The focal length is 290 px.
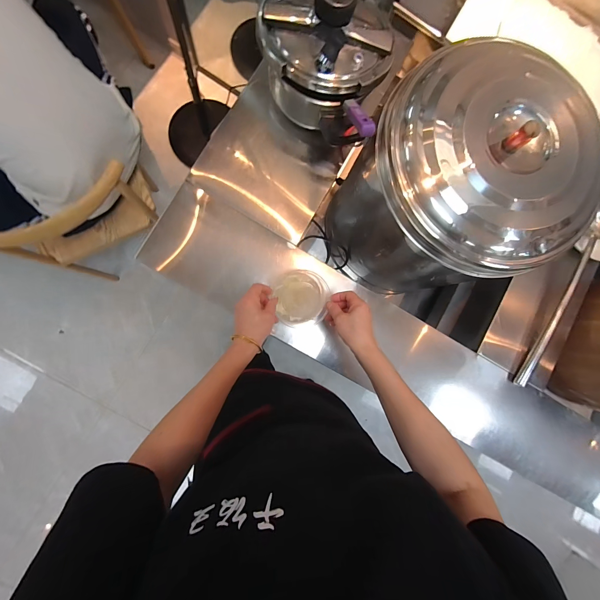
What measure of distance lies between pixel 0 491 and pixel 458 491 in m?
1.94

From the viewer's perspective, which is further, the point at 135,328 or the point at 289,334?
the point at 135,328

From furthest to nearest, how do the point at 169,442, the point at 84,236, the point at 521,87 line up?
the point at 84,236
the point at 521,87
the point at 169,442

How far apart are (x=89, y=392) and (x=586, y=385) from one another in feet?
6.28

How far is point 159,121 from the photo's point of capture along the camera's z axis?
134.0 centimetres

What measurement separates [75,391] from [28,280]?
56.2cm

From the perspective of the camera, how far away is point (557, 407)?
715 mm

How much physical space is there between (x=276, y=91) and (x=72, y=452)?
164.2cm

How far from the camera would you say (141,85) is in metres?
1.35

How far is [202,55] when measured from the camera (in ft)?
4.63

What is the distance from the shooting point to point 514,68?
47.6 centimetres

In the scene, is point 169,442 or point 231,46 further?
point 231,46

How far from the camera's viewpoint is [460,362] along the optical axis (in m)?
0.69

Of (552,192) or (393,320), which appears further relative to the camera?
(393,320)

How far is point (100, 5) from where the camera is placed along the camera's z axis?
1.35m

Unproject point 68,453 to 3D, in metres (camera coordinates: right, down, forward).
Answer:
(-1.043, 0.692, 1.295)

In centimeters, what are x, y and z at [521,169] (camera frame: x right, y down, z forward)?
(37.9, -22.4, 49.3)

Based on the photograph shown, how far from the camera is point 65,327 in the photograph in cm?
133.6

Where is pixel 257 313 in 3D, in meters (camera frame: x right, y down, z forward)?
(-0.071, 0.023, 0.486)

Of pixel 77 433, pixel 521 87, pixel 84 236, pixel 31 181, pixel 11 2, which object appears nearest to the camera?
pixel 521 87

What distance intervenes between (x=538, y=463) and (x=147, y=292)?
1515mm

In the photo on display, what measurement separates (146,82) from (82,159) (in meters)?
0.97

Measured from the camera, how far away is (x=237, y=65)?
1436 mm
